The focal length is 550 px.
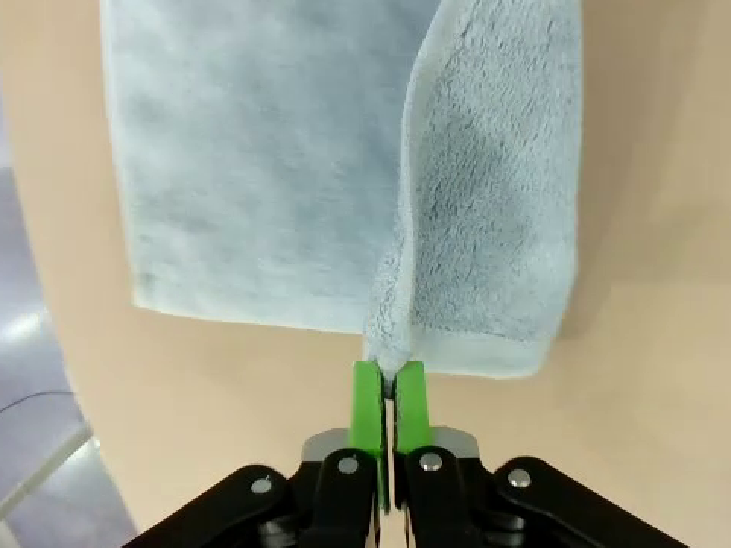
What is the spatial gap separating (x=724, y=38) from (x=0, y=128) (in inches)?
74.89

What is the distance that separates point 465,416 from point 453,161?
13.9cm

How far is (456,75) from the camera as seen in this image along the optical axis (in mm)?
169

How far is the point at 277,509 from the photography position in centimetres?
10.1

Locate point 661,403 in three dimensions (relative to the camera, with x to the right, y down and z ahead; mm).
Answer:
(139, 63, 231)

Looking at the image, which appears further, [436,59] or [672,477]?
[672,477]

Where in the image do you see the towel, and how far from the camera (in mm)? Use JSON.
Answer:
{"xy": [303, 119], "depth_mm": 232}

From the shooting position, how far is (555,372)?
0.242 m

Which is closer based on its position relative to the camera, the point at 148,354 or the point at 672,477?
the point at 672,477

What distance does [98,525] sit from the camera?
2260 millimetres

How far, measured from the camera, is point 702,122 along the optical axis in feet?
0.596

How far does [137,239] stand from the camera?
28.8 centimetres

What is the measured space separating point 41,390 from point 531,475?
2312 mm

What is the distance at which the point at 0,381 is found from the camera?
80.18 inches

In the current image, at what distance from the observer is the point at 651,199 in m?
0.200

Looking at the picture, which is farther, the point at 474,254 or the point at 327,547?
the point at 474,254

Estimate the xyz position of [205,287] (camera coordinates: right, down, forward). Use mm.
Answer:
(-85, 8, 285)

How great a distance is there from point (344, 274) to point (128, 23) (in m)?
0.166
